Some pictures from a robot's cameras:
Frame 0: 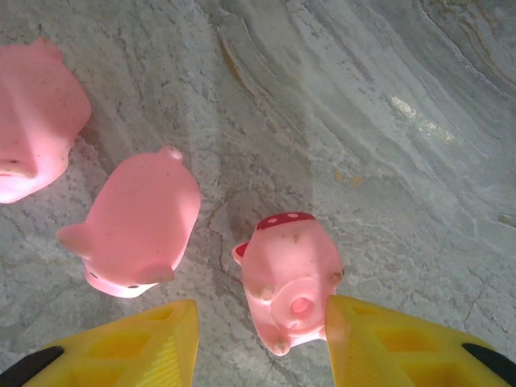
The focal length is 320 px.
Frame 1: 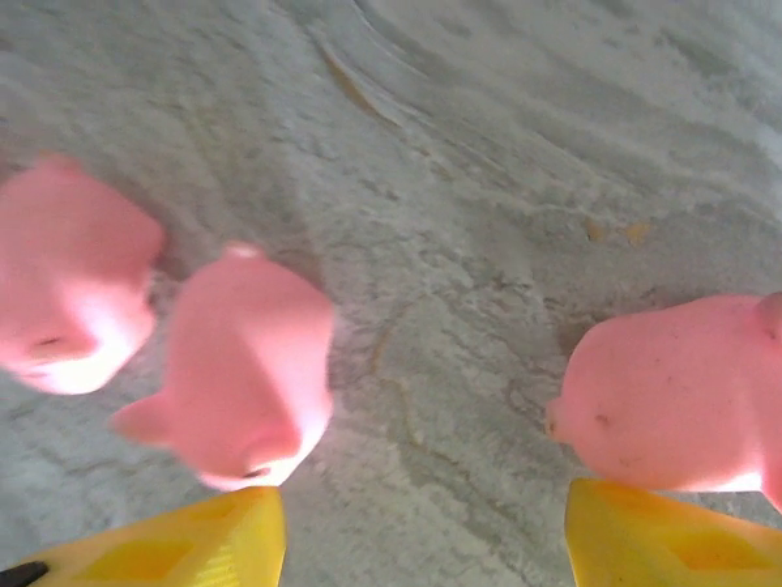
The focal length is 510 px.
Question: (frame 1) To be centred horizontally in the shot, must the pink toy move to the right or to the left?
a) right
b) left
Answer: b

